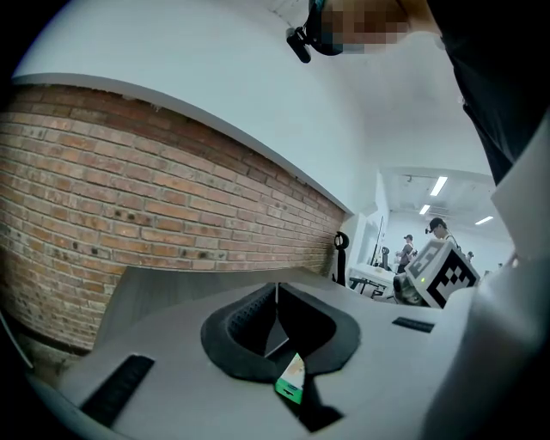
* **the spot at (337,223) observed depth:** 145 centimeters
* **the spot at (215,228) observed depth:** 60 centimeters
* **the spot at (168,143) observed depth:** 40 centimeters
* **the spot at (368,219) observed depth:** 193 centimeters
* **the spot at (258,250) observed depth:** 78 centimeters
* **the spot at (315,119) observed depth:** 76 centimeters
